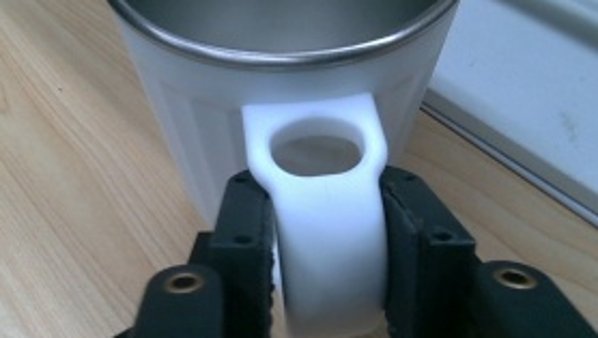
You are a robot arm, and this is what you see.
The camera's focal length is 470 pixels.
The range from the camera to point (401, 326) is 3.1 inches.
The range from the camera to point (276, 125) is 3.4 inches.
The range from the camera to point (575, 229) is 7.1 inches.
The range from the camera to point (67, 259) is 6.7 inches.
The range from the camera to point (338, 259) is 3.1 inches.
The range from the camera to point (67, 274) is 6.6 inches.
